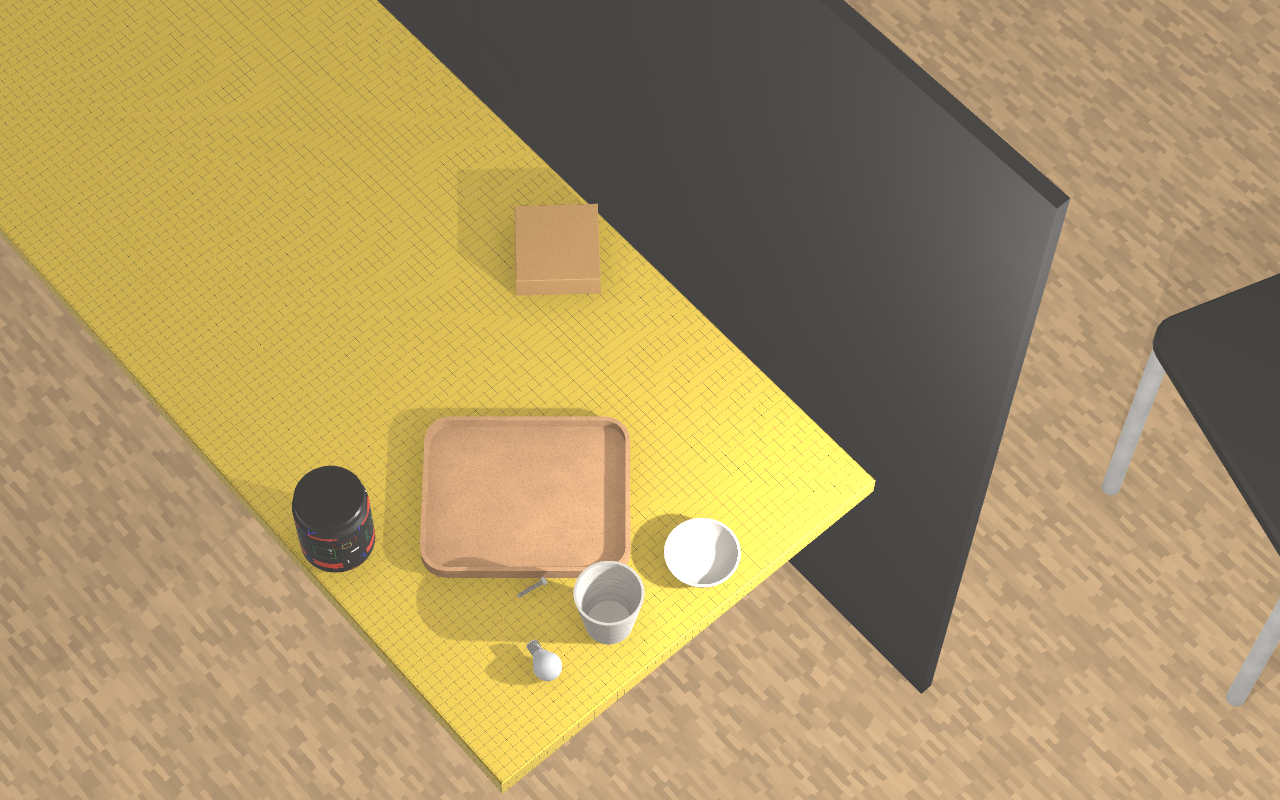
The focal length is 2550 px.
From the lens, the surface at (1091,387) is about 4.02 meters away.
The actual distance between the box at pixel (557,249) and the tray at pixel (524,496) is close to 0.31 meters.
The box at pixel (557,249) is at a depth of 2.99 meters.
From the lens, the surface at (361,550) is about 2.79 meters away.
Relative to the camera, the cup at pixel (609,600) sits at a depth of 2.80 meters.
